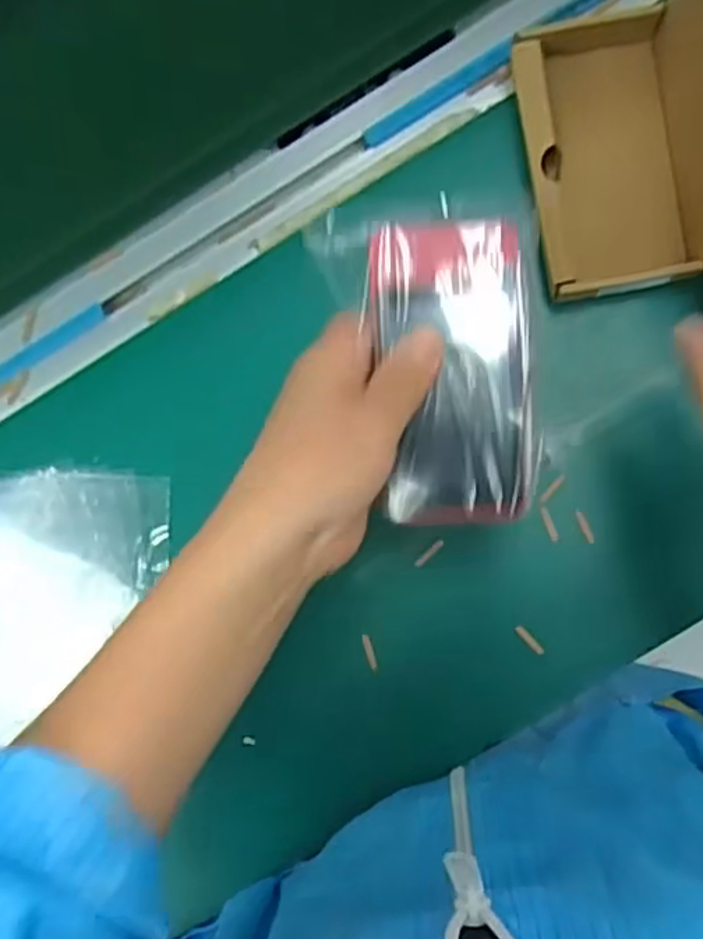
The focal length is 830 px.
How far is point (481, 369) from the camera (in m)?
0.339
